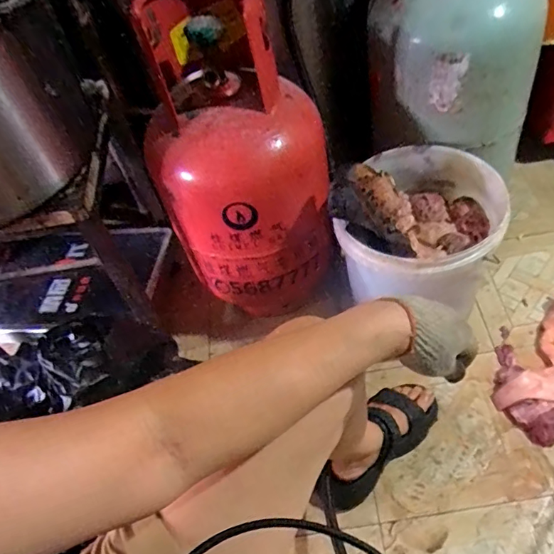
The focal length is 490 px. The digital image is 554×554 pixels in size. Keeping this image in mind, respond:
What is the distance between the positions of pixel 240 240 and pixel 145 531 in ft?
1.815

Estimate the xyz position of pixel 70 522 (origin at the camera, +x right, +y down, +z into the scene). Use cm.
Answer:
(-12.5, 15.0, 29.6)

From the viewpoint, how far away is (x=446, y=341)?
1.391 feet

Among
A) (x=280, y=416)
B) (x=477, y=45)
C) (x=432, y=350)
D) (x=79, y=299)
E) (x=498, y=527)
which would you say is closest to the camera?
(x=280, y=416)

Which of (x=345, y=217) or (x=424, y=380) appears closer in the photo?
(x=345, y=217)

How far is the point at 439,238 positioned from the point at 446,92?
264 millimetres

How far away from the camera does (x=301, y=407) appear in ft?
1.257

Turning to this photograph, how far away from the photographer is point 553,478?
77.8cm

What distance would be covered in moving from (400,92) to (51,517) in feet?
2.969

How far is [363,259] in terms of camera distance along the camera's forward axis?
0.821 metres

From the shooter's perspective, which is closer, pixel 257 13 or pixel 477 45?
pixel 257 13

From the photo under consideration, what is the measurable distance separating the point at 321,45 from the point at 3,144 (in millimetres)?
753

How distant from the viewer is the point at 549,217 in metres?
1.227

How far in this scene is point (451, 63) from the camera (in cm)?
88.1

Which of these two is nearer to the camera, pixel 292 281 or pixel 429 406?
pixel 429 406

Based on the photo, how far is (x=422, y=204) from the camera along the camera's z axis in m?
0.960

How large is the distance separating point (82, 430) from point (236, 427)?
0.105 m

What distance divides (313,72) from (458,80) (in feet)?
1.694

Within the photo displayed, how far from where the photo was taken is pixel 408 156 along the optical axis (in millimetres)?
976

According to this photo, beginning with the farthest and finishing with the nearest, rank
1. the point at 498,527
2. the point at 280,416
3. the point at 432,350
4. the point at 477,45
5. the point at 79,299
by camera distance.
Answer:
the point at 79,299 > the point at 477,45 > the point at 498,527 > the point at 432,350 > the point at 280,416

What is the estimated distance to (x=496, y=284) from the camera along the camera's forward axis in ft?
3.625

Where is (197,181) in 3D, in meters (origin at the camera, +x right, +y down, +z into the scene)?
(-0.131, -0.157, 0.887)

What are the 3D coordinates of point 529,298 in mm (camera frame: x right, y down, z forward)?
(579, 49, 1060)
